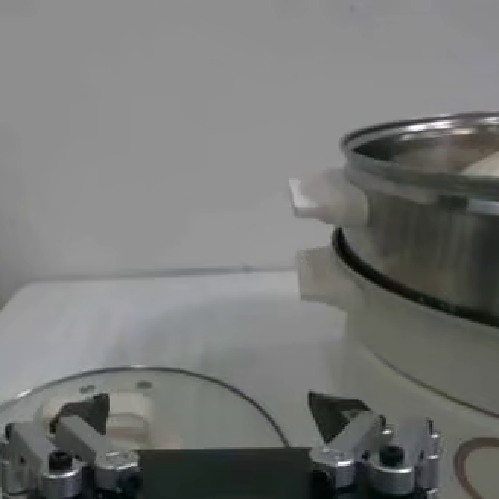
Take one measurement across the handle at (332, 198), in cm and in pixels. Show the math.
Actual size ≈ 4.8 cm
Endpoints: (291, 198), (365, 198)
Size in the image = 365 - 291 = 74 px
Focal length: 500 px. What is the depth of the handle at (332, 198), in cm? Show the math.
Distance = focal length * actual size / size in the image = 500 * 4.8 / 74 = 32.4 cm
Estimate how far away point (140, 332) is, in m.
0.583
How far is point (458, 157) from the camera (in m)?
0.422
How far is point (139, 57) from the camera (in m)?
0.621
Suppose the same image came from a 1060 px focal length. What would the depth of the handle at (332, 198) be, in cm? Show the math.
Distance = focal length * actual size / size in the image = 1060 * 4.8 / 74 = 68.8 cm
